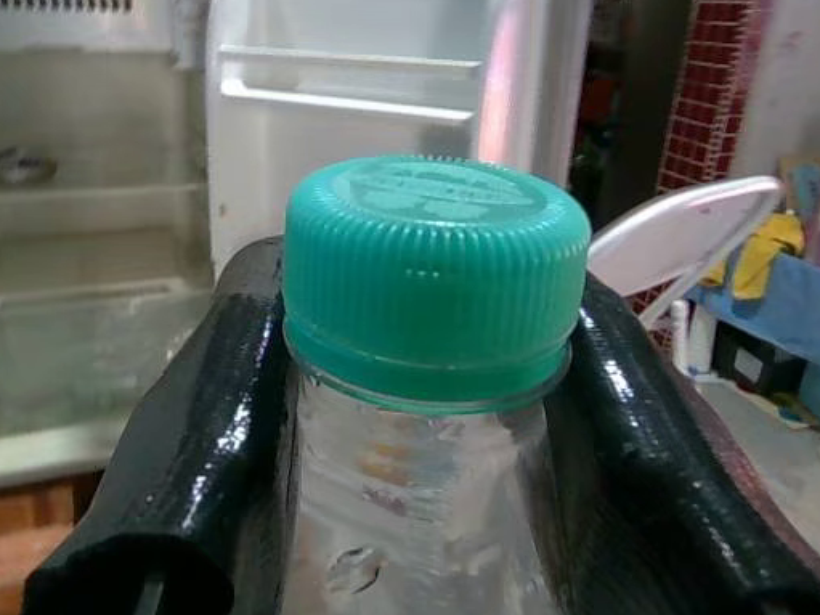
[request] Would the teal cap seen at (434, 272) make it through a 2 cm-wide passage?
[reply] No
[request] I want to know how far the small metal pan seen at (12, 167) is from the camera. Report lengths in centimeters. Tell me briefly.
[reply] I'd estimate 96.0 cm.
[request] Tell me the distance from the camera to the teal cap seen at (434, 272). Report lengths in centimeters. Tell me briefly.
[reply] Depth: 5.9 cm.
